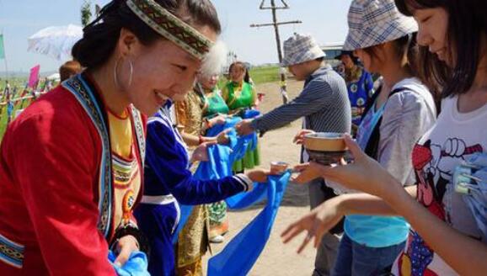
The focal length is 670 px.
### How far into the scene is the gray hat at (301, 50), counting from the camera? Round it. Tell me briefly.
The gray hat at (301, 50) sits about 4.7 meters away.

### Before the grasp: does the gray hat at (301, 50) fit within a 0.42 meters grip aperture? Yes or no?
yes

